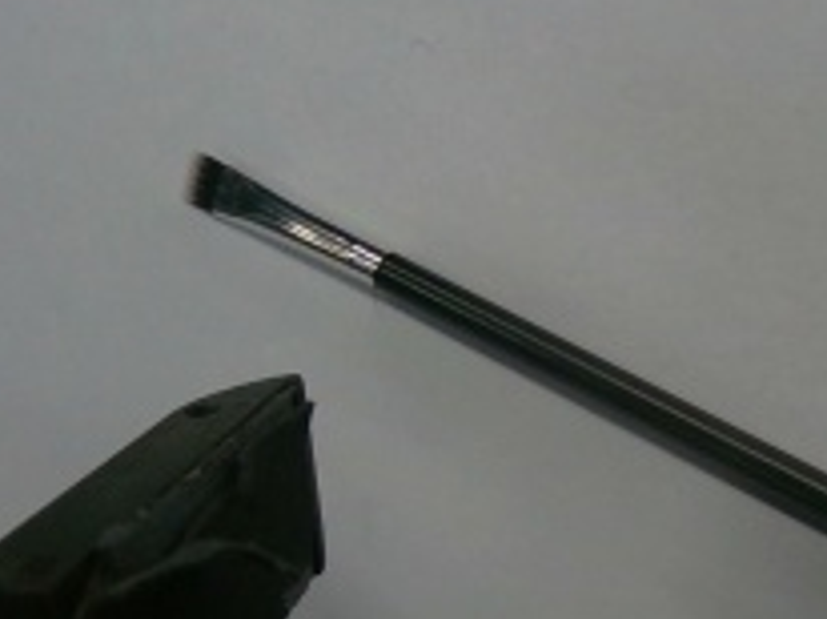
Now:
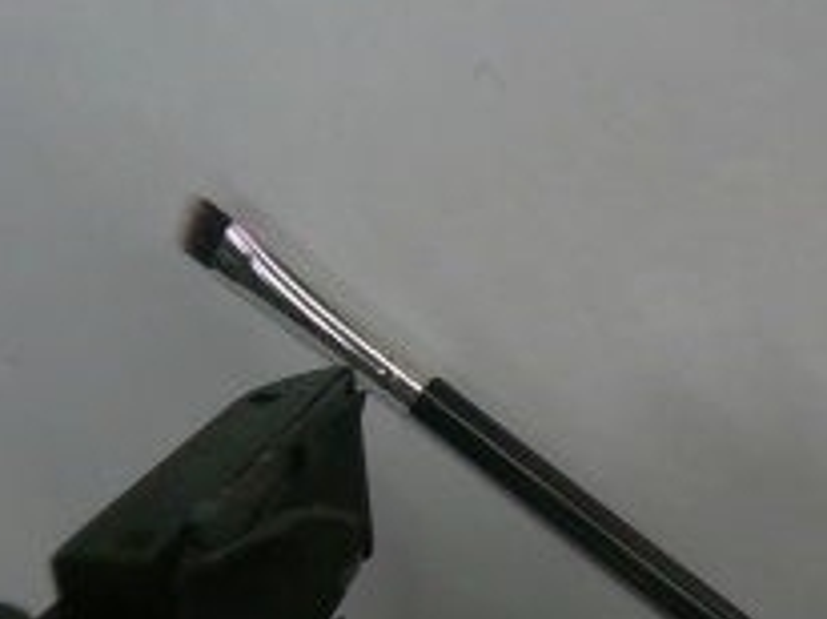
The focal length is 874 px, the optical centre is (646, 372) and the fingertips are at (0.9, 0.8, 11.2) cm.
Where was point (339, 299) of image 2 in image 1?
[314, 213]
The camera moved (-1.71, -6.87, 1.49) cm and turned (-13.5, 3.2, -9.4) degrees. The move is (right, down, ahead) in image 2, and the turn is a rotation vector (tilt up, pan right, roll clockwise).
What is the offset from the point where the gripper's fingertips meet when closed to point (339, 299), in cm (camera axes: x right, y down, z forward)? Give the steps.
Same point in image 1: (314, 213)
Lens distortion: small
Corrected for the turn = (314, 213) rotated by (13.5, -3.2, 9.4) degrees = (278, -84)
Parallax in y = -84 − 299 = -383 px
Pixels from centre = -84 − 372 = -456 px
Depth = (focal length × move down − pixels from centre × move ahead) ÷ parallax = (874 × (-6.87) − (-456) × 1.49) ÷ (-383) = (-6004.38 − (-679.44)) ÷ (-383) = -5324.94 ÷ (-383) = 13.9 cm
Right of the camera = (x − centre x) × depth ÷ focal length = (339 − 646) × 13.9 ÷ 874 = -4.9 cm
Down from the camera = (y − centre y) × depth ÷ focal length = (299 − 372) × 13.9 ÷ 874 = -1.2 cm
Offset = (right, down, depth) − fingertips = (-4.9, -1.2, 13.9) − (0.9, 0.8, 11.2) = (-5.8, -2.0, 2.7) cm
Between the fingers? no
